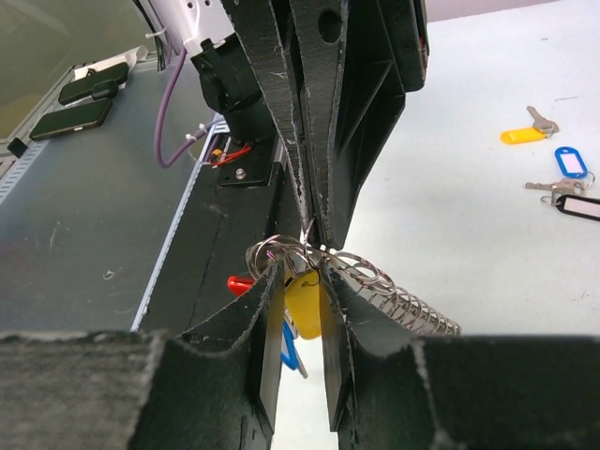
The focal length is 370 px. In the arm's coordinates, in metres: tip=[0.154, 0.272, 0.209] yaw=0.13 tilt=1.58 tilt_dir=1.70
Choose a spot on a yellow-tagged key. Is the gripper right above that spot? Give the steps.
Yellow-tagged key: at (303, 291)
Where the gripper would land: (303, 274)
Error right in the picture: about -0.002 m
Error up in the picture: about -0.004 m
Picture right, in the arm's axes = (cos(yaw), sin(yaw)) = (cos(0.13), sin(0.13)) = (0.992, 0.130)
Picture up, in the arm's axes = (-sin(yaw), cos(yaw)) = (-0.130, 0.992)
Move = error right * picture right + error up * picture up = -0.002 * (0.992, 0.130) + (-0.004) * (-0.130, 0.992) = (-0.001, -0.004) m
Target = tip + move = (0.154, 0.272) + (-0.001, -0.004) = (0.153, 0.268) m
Distance to move = sqrt((-0.001)^2 + (-0.004)^2) = 0.004 m
Lined up (within 0.02 m)? 0.004 < 0.02, so yes
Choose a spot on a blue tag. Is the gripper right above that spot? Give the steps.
Blue tag: at (572, 164)
Where the gripper would land: (303, 274)
Error right in the picture: about 0.252 m
Error up in the picture: about 0.210 m
Picture right, in the arm's axes = (cos(yaw), sin(yaw)) = (cos(0.13), sin(0.13)) = (0.992, 0.130)
Picture up, in the arm's axes = (-sin(yaw), cos(yaw)) = (-0.130, 0.992)
Move = error right * picture right + error up * picture up = 0.252 * (0.992, 0.130) + 0.210 * (-0.130, 0.992) = (0.223, 0.241) m
Target = tip + move = (0.154, 0.272) + (0.223, 0.241) = (0.377, 0.513) m
Distance to move = sqrt(0.223^2 + 0.241^2) = 0.328 m
Lined up (within 0.02 m)? 0.328 >= 0.02, so no
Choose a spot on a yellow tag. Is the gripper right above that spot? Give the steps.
Yellow tag: at (526, 135)
Where the gripper would land: (303, 274)
Error right in the picture: about 0.228 m
Error up in the picture: about 0.267 m
Picture right, in the arm's axes = (cos(yaw), sin(yaw)) = (cos(0.13), sin(0.13)) = (0.992, 0.130)
Picture up, in the arm's axes = (-sin(yaw), cos(yaw)) = (-0.130, 0.992)
Move = error right * picture right + error up * picture up = 0.228 * (0.992, 0.130) + 0.267 * (-0.130, 0.992) = (0.191, 0.295) m
Target = tip + move = (0.154, 0.272) + (0.191, 0.295) = (0.345, 0.567) m
Distance to move = sqrt(0.191^2 + 0.295^2) = 0.351 m
Lined up (within 0.02 m)? 0.351 >= 0.02, so no
